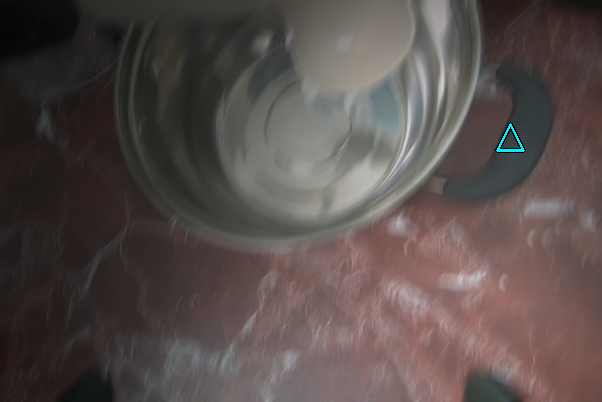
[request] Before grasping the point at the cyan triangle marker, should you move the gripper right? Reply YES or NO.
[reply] YES
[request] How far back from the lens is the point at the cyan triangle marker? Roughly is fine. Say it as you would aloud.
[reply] two hundred five millimetres
